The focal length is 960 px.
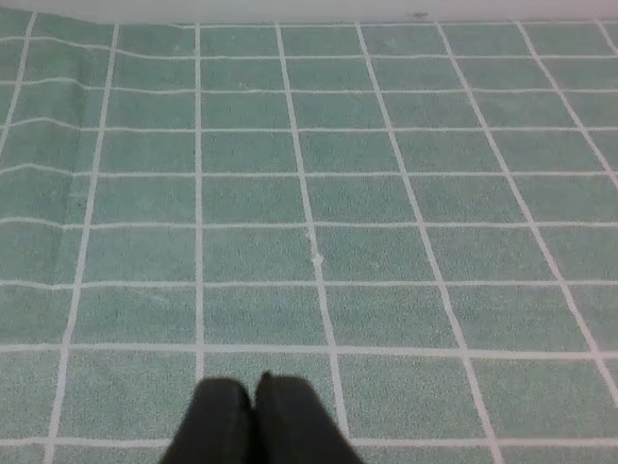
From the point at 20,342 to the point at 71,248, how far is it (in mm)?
69

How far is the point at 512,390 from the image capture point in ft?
1.337

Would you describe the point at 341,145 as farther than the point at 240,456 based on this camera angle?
Yes

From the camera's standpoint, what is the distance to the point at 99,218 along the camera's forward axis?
485mm

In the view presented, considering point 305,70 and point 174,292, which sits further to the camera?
point 305,70

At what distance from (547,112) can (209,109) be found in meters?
0.201

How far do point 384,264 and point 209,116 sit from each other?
0.535ft

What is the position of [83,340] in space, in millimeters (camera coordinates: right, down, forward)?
(-98, 47, 413)

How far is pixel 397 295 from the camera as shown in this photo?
1.478 feet

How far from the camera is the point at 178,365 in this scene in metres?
0.405

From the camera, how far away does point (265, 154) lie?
1.765 ft

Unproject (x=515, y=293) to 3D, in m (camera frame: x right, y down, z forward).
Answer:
(0.094, 0.028, 0.457)

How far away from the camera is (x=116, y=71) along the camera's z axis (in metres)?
0.607

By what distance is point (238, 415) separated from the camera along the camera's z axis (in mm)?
103

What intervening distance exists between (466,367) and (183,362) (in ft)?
0.390

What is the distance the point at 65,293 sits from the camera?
437 millimetres

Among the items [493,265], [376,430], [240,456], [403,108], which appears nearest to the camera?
[240,456]

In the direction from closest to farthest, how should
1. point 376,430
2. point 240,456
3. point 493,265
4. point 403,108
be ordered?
point 240,456, point 376,430, point 493,265, point 403,108

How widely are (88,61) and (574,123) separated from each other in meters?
0.303

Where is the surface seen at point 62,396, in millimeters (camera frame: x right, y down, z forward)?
(-100, 67, 386)

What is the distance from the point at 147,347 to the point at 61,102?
0.216m

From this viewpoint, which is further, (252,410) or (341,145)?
(341,145)

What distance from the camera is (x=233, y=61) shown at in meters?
0.623
